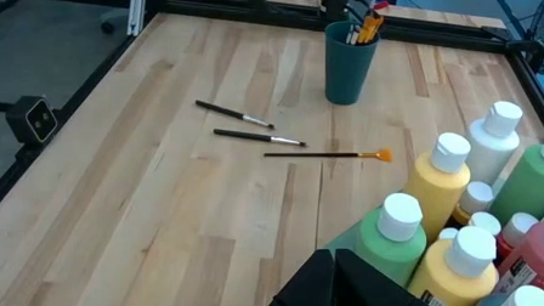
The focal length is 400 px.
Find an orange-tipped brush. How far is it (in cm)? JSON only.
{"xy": [383, 154], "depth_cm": 55.8}
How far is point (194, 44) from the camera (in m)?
0.725
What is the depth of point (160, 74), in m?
0.646
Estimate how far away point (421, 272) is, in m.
0.278
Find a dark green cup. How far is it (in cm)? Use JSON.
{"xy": [347, 58], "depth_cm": 56.2}
